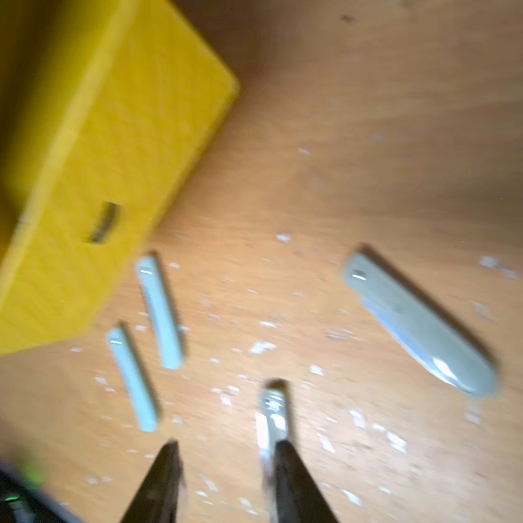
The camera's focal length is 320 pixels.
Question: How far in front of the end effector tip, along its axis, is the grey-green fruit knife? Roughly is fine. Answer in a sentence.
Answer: The forward distance from the fingertips along the gripper's axis to the grey-green fruit knife is 91 millimeters.

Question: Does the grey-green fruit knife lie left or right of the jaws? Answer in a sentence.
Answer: In the photo, the grey-green fruit knife is found to the right of the gripper.

